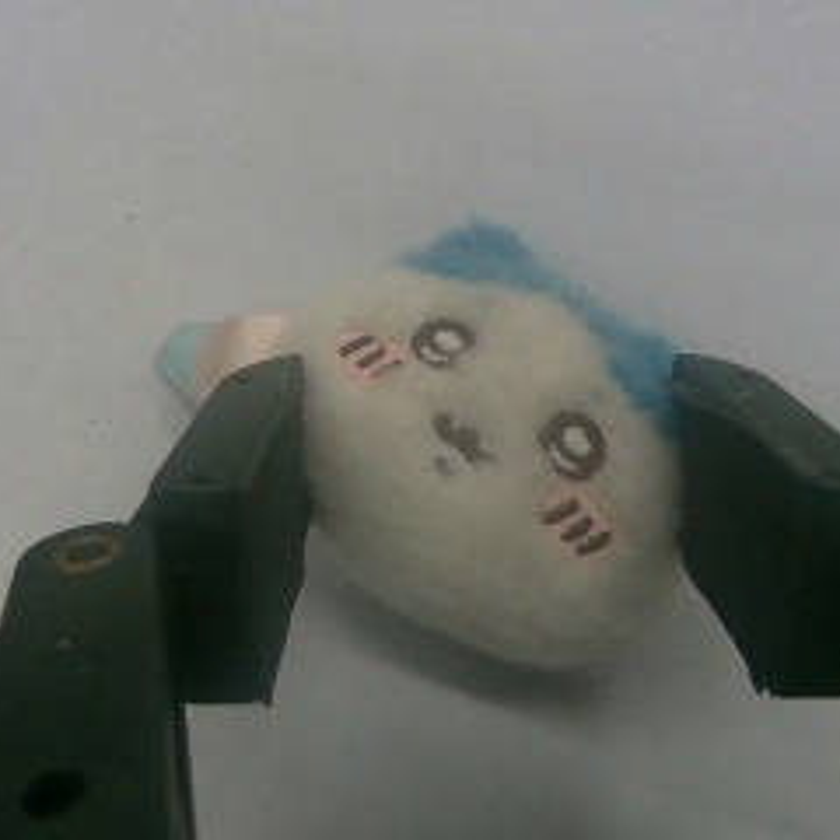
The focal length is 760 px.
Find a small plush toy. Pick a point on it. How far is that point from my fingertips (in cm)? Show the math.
Where the fingertips would meet: at (493, 464), depth: about 11.2 cm
Small plush toy: at (491, 467), depth: about 9.0 cm
Forward = object depth - fingertip depth = 9.0 - 11.2 = -2.2 cm
Right of the fingertips: about -0.2 cm
Down from the fingertips: about -0.1 cm
Total distance = sqrt(forward^2 + right^2 + down^2) = sqrt((-2.2)^2 + (-0.2)^2 + (-0.1)^2) = 2.2 cm
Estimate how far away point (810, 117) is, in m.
0.151
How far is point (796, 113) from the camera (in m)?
0.151
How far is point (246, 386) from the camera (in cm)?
9.2
